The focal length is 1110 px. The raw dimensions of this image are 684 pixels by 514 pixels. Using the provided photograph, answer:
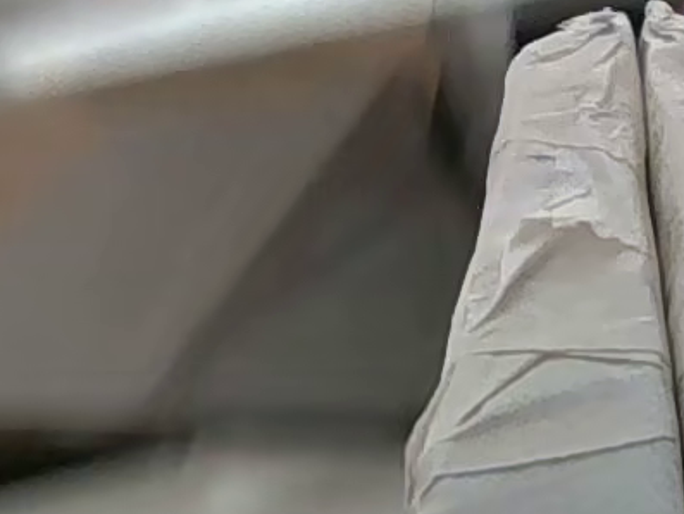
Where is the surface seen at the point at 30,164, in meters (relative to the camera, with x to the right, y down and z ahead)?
(-0.475, -0.150, 1.849)

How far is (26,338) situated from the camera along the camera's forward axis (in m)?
1.281

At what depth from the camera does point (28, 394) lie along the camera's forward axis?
1.205 metres

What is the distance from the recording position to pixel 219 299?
1146 millimetres

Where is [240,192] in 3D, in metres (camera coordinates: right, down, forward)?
(-0.108, -0.075, 1.294)

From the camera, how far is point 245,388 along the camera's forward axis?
1.097 metres

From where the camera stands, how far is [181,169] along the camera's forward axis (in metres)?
1.410

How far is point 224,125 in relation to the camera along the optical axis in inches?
57.13

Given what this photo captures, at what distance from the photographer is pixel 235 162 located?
135.1cm

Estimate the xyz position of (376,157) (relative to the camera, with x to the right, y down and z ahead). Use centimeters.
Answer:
(4.0, -10.8, 122.3)

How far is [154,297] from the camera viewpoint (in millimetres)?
1217

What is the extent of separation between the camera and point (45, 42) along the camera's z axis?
1.366 ft
